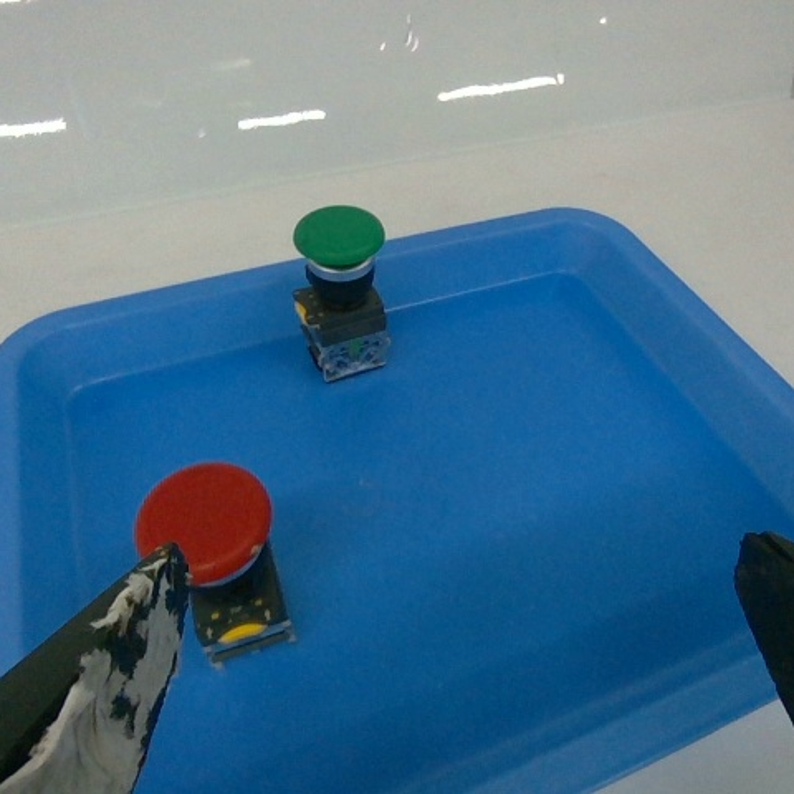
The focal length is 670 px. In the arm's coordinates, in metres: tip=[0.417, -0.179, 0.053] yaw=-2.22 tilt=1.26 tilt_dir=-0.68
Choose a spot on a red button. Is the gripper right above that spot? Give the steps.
Red button: at (209, 508)
Where the gripper would land: (406, 789)
Offset right in the picture: about -0.059 m
Offset up in the picture: about 0.057 m
Picture right, in the arm's axes = (cos(yaw), sin(yaw)) = (cos(-2.22), sin(-2.22)) = (-0.605, -0.797)
Picture up, in the arm's axes = (-sin(yaw), cos(yaw)) = (0.797, -0.605)
Move = offset right * picture right + offset up * picture up = -0.059 * (-0.605, -0.797) + 0.057 * (0.797, -0.605) = (0.081, 0.013) m
New position = tip + move = (0.417, -0.179) + (0.081, 0.013) = (0.498, -0.166) m
Distance to move = sqrt(0.081^2 + 0.013^2) = 0.082 m
Lined up (within 0.02 m)? 0.082 >= 0.02, so no
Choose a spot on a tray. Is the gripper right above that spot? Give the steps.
Tray: at (515, 508)
Where the gripper would land: (406, 789)
Offset right in the picture: about 0.047 m
Offset up in the picture: about 0.106 m
Picture right, in the arm's axes = (cos(yaw), sin(yaw)) = (cos(-2.22), sin(-2.22)) = (-0.605, -0.797)
Picture up, in the arm's axes = (-sin(yaw), cos(yaw)) = (0.797, -0.605)
Move = offset right * picture right + offset up * picture up = 0.047 * (-0.605, -0.797) + 0.106 * (0.797, -0.605) = (0.056, -0.102) m
New position = tip + move = (0.417, -0.179) + (0.056, -0.102) = (0.473, -0.281) m
Distance to move = sqrt(0.056^2 + (-0.102)^2) = 0.116 m
Lined up (within 0.02 m)? 0.116 >= 0.02, so no
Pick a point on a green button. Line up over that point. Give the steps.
Green button: at (338, 239)
Where the gripper would land: (406, 789)
Offset right in the picture: about -0.029 m
Offset up in the picture: about 0.186 m
Picture right, in the arm's axes = (cos(yaw), sin(yaw)) = (cos(-2.22), sin(-2.22)) = (-0.605, -0.797)
Picture up, in the arm's axes = (-sin(yaw), cos(yaw)) = (0.797, -0.605)
Move = offset right * picture right + offset up * picture up = -0.029 * (-0.605, -0.797) + 0.186 * (0.797, -0.605) = (0.166, -0.089) m
New position = tip + move = (0.417, -0.179) + (0.166, -0.089) = (0.583, -0.268) m
Distance to move = sqrt(0.166^2 + (-0.089)^2) = 0.188 m
Already lined up (within 0.02 m)? 0.188 >= 0.02, so no
